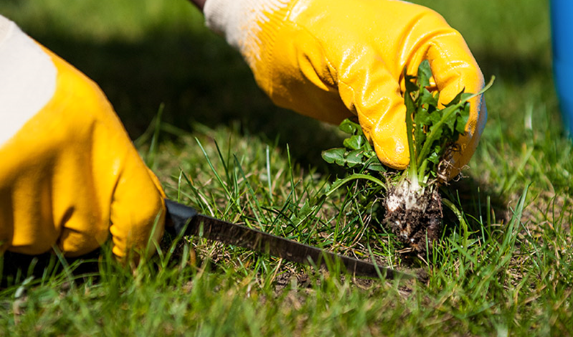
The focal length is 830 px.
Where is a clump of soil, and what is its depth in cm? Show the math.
Pixel: (414, 216)
Edges: (399, 183), (430, 250)
Span in the image = √((430 − 399)² + (250 − 183)²) = 74 px
Physical span ≈ 4.2 cm
Distance from the camera = focal length × physical span / span in the image = 830 × 4.2 / 74 = 47.1 cm
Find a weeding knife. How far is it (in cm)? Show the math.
Pixel: (268, 242)
Edges: (167, 214), (414, 277)
Span in the image = √((414 − 167)² + (277 − 214)²) = 255 px
Physical span ≈ 14.6 cm
Distance from the camera = focal length × physical span / span in the image = 830 × 14.6 / 255 = 47.5 cm
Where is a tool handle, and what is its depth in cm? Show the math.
Pixel: (178, 216)
Edges: (173, 234), (181, 204)
Span in the image = √((181 − 173)² + (234 − 204)²) = 31 px
Physical span ≈ 1.7 cm
Distance from the camera = focal length × physical span / span in the image = 830 × 1.7 / 31 = 45.5 cm
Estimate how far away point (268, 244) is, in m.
0.475
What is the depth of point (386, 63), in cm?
50.6
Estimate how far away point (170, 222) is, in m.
0.469
